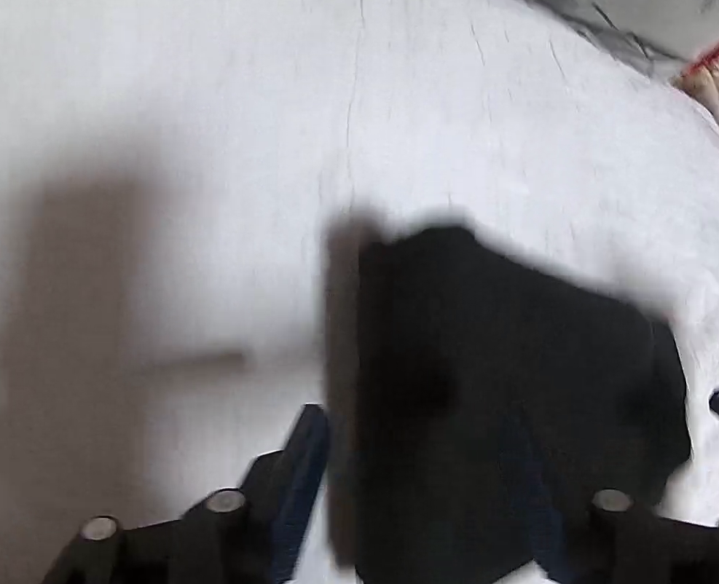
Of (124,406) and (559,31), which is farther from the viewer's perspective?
(559,31)

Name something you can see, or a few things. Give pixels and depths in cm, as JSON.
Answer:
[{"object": "black pants", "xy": [499, 397], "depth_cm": 15.6}, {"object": "white quilted bed", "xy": [113, 149], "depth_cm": 18.7}]

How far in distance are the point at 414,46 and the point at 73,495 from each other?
1.066 feet

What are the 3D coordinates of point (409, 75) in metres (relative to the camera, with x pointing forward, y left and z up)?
(0.265, -0.029, 0.140)

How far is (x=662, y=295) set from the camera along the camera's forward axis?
29.1cm

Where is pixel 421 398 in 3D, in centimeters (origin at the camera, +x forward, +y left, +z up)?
(15.4, -2.1, -3.8)

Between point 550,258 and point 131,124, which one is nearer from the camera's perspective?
point 131,124

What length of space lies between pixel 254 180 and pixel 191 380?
9.5 centimetres

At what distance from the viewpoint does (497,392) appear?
0.512ft

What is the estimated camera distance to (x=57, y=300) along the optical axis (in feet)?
0.522

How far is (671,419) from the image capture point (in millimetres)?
203

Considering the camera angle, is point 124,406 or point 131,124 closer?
point 124,406

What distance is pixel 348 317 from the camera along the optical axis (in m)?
0.200

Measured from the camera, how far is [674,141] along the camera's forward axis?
385 mm

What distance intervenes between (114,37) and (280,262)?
17.9 cm

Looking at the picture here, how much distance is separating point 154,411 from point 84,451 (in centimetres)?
3.7

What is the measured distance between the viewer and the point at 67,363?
0.505 ft

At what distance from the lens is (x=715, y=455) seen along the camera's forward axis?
0.263 m
